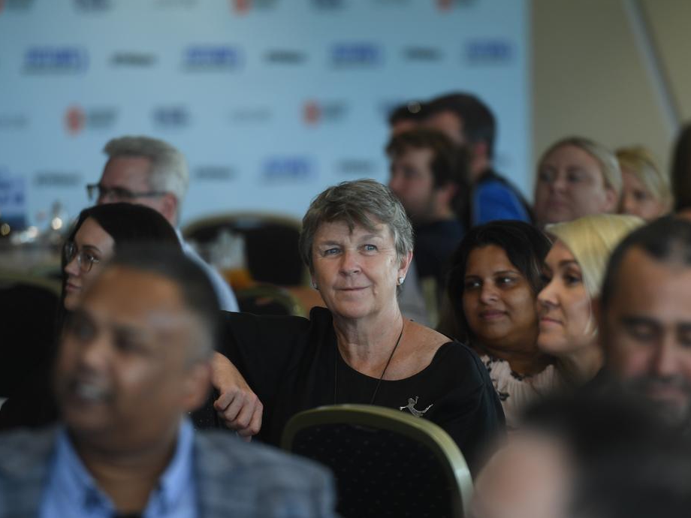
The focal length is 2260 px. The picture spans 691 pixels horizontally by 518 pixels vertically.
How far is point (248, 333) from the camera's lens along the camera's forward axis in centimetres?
593

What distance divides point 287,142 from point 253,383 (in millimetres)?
12166

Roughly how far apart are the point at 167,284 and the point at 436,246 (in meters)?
7.07

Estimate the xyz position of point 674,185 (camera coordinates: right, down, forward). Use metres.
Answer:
(1.80, -0.40, 12.37)

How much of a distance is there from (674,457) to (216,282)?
515 cm

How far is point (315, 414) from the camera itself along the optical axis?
14.2 feet

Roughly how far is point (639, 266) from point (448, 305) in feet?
11.5

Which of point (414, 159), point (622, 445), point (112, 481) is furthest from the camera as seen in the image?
point (414, 159)

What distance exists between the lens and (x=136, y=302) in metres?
3.08

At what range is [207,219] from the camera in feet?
50.0

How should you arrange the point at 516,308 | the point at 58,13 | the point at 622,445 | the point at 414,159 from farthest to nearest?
the point at 58,13 → the point at 414,159 → the point at 516,308 → the point at 622,445

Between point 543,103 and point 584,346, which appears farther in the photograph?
point 543,103

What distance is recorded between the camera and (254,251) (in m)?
14.3

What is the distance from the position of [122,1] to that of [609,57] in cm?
430

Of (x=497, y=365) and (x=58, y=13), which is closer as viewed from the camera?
(x=497, y=365)

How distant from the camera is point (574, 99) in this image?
62.9 feet

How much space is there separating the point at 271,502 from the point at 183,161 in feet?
20.5

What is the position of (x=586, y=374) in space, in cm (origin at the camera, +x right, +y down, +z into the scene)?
(51, 25, 482)

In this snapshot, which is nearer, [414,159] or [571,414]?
[571,414]

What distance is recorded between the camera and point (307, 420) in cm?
436

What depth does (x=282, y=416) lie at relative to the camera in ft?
19.0

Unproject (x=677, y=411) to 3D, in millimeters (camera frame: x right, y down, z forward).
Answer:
(481, 222, 3284)

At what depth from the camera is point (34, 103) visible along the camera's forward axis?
1742 cm
